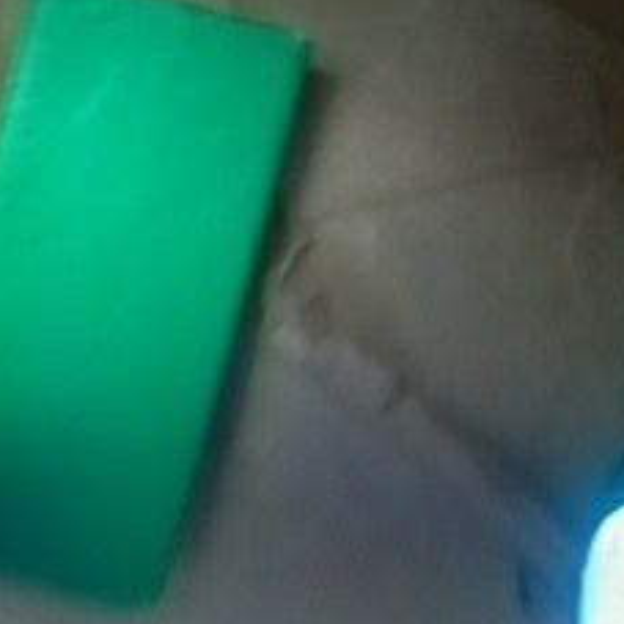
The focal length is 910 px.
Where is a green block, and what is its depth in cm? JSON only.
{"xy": [111, 287], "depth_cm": 9.5}
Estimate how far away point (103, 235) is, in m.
0.096
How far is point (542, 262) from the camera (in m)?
0.106
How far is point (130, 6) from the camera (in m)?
0.098
